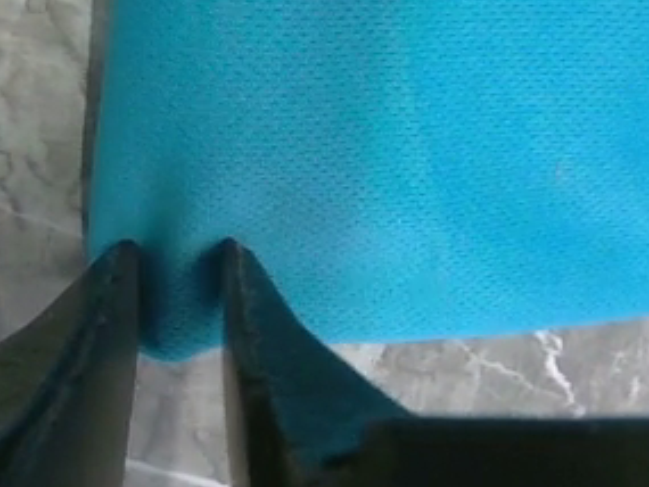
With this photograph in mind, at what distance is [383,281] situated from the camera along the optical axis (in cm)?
16.5

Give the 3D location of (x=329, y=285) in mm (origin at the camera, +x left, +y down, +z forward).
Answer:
(0, 7, 161)

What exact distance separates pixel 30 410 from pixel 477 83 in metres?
0.098

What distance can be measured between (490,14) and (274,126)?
40 millimetres

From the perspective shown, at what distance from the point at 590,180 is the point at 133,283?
86 mm

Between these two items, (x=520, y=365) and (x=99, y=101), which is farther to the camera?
(x=520, y=365)

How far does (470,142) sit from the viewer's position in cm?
15.7

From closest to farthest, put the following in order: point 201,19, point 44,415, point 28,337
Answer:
point 44,415 → point 28,337 → point 201,19

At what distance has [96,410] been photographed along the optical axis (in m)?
0.109

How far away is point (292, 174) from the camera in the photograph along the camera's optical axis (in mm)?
147

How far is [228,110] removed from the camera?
0.137 meters

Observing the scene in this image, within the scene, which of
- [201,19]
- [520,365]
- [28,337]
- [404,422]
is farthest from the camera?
[520,365]

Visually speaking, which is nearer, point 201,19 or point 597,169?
point 201,19

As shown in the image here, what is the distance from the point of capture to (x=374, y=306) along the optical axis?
167 millimetres

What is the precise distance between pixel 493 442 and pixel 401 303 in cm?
13.4

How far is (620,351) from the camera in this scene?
22.1cm

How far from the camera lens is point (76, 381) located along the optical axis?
0.093 meters

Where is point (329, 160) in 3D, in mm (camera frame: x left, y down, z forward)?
(0, -14, 149)

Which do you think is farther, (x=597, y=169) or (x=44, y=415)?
(x=597, y=169)

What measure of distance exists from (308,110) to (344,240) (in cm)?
2.6

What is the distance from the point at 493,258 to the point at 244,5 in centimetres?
7.0

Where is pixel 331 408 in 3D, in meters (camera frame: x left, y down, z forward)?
(0.000, 0.015, 0.085)

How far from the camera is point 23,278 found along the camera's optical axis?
0.146 m
